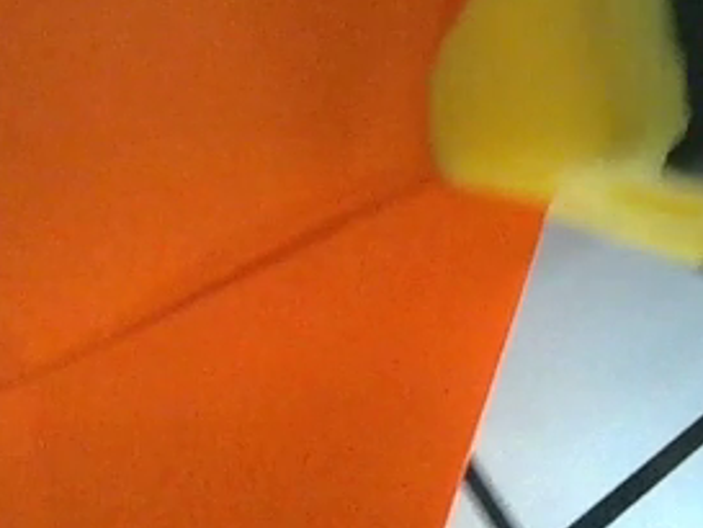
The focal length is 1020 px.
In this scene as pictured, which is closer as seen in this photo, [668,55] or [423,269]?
[668,55]

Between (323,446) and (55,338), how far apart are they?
0.04 metres

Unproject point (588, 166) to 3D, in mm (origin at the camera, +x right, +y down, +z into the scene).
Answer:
(22, -9, 93)

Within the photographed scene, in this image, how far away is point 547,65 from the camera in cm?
9.8

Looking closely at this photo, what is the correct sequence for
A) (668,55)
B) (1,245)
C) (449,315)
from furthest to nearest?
(449,315) > (1,245) > (668,55)

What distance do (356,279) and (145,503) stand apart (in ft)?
0.15

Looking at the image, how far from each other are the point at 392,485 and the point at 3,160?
72 millimetres

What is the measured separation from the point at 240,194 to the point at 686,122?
0.09 meters

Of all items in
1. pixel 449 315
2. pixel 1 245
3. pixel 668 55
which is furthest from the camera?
pixel 449 315

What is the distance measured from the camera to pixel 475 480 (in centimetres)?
15.6

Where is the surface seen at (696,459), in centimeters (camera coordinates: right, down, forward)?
(6.0, 3.4, 17.2)

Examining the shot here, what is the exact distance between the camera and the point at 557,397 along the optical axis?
16.6 centimetres

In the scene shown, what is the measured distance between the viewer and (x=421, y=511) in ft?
0.49

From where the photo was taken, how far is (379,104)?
17.0cm

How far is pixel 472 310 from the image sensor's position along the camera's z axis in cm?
16.4

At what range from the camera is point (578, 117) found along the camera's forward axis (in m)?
0.09

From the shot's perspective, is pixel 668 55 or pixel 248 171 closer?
pixel 668 55

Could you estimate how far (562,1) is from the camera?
3.76 inches

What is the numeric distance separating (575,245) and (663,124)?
3.72 inches

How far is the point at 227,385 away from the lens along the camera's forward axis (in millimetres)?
146

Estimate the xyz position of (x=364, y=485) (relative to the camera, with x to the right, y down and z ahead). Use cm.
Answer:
(0.2, 3.2, 14.7)

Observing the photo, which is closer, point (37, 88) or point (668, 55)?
point (668, 55)

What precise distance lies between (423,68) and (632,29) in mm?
90
